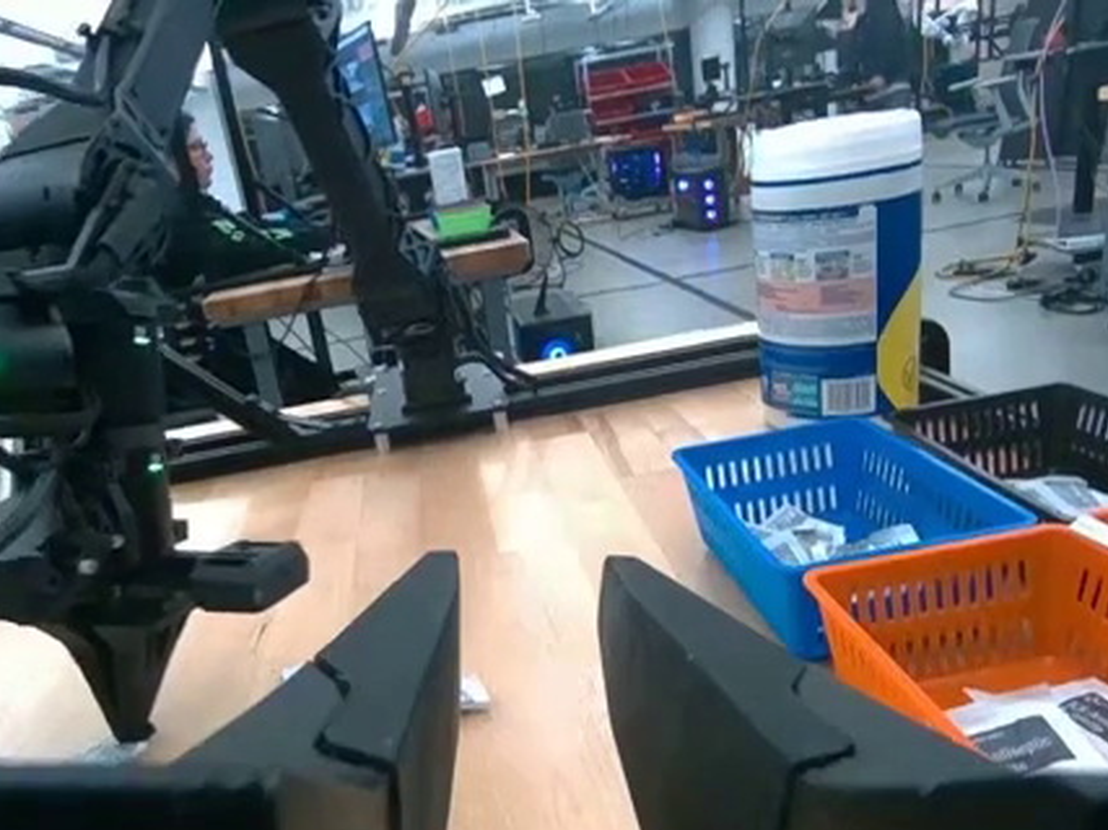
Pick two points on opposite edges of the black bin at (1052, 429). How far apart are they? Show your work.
Physical size: about 4.9 cm
Opposite edges: (1083, 475), (1097, 393)
Size in the image = sqrt((1097 - 1083)^2 + (475 - 393)^2) = 83 px
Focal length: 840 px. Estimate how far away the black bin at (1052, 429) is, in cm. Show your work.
Distance = focal length * physical size / size in the image = 840 * 4.9 / 83 = 49.6 cm
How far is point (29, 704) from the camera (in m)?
0.46
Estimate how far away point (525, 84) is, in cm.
429.7
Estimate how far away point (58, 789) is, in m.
0.03
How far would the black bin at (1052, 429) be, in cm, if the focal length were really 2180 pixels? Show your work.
Distance = focal length * physical size / size in the image = 2180 * 4.9 / 83 = 128.7 cm
